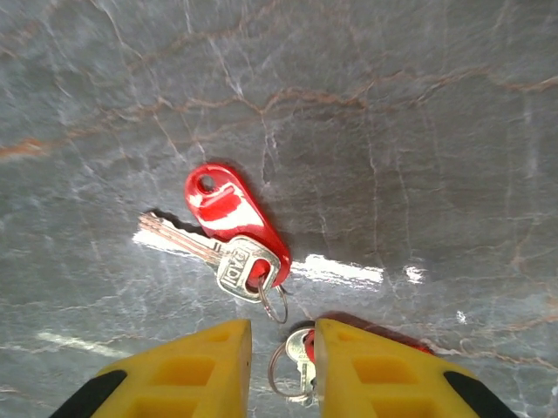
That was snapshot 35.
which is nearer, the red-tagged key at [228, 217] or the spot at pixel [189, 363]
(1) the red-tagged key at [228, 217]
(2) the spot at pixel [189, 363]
(2) the spot at pixel [189, 363]
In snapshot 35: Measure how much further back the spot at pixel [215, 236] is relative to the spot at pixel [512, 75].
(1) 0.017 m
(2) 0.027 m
(2) 0.027 m
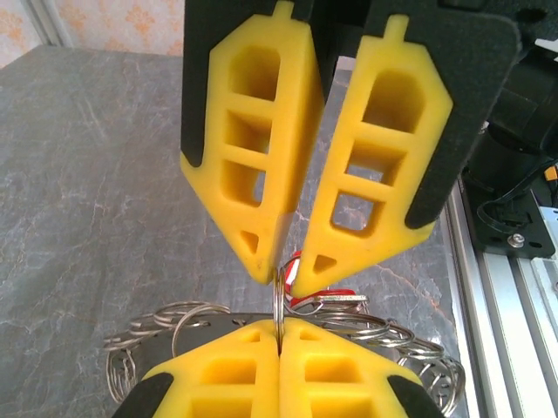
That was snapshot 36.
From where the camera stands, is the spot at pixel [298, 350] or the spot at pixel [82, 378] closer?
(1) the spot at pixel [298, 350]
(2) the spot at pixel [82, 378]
(1) the spot at pixel [298, 350]
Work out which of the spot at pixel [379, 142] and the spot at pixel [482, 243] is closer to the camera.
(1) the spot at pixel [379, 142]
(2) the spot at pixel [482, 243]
(1) the spot at pixel [379, 142]
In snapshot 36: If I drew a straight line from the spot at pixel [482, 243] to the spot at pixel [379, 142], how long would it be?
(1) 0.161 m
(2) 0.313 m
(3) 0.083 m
(2) 0.313 m
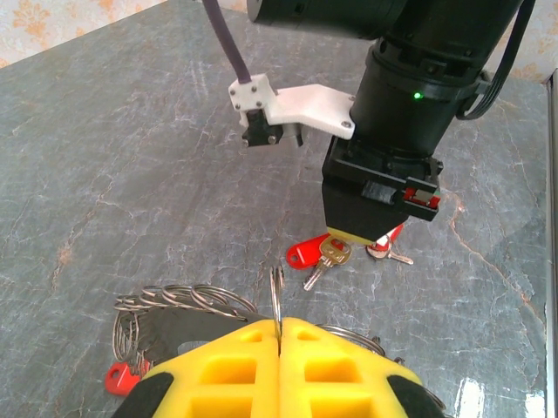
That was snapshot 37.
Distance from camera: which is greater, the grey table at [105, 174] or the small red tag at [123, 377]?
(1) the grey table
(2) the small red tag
(1) the grey table
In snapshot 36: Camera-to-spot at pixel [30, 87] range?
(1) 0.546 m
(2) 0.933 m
(1) 0.546 m
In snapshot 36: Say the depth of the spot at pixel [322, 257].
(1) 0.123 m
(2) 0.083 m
(2) 0.083 m
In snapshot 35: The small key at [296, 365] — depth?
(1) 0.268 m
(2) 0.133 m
(2) 0.133 m
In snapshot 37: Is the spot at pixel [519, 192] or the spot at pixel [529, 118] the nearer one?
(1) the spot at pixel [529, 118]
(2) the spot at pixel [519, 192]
(2) the spot at pixel [519, 192]
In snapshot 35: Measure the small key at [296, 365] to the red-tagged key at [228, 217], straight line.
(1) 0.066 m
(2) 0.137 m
(1) 0.066 m
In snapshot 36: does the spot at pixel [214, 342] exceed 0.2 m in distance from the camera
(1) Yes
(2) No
(2) No
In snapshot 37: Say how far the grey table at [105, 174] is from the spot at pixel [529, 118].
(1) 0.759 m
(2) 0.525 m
(2) 0.525 m
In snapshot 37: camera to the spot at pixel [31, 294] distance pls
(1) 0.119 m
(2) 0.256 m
(2) 0.256 m
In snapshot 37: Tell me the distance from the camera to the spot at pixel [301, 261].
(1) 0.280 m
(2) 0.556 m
(1) 0.280 m
